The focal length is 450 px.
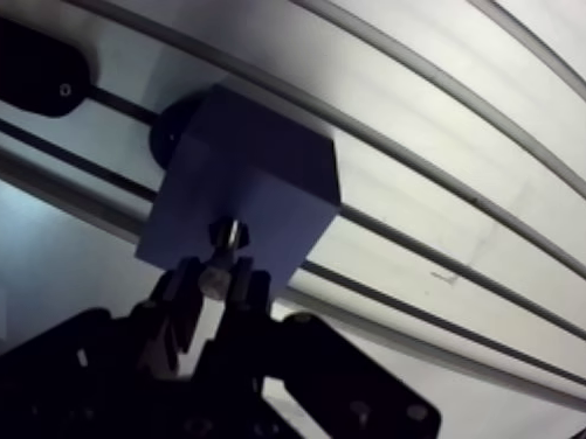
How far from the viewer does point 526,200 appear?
10.44 inches

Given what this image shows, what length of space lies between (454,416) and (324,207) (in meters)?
0.315

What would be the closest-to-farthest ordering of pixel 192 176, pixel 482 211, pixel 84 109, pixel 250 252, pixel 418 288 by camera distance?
pixel 192 176 → pixel 250 252 → pixel 84 109 → pixel 482 211 → pixel 418 288

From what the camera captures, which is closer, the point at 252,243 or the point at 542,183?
the point at 252,243

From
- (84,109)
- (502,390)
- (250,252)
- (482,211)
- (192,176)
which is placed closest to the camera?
(192,176)

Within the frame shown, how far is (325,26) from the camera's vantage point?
8.43 inches

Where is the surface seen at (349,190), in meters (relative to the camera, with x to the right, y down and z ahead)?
(0.034, -0.017, 0.268)

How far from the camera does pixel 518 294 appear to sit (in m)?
0.324

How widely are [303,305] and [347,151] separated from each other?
11.9 cm

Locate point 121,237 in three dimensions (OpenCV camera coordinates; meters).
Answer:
(-0.113, 0.012, 0.281)

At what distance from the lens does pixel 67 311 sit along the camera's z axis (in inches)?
12.71

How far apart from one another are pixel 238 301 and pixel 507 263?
0.233 metres

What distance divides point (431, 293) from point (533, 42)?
0.188 m

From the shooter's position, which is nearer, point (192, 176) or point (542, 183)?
point (192, 176)

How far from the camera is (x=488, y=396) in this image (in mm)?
370

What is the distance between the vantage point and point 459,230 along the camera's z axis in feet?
0.923

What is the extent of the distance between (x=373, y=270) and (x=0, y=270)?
0.291 meters

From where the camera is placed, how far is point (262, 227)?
20.0 cm

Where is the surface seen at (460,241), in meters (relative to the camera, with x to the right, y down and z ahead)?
(0.112, 0.014, 0.286)

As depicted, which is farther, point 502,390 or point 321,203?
point 502,390

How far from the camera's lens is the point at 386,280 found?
0.307 metres

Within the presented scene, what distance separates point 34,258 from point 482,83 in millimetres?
324

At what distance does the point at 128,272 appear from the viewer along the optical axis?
0.297 meters
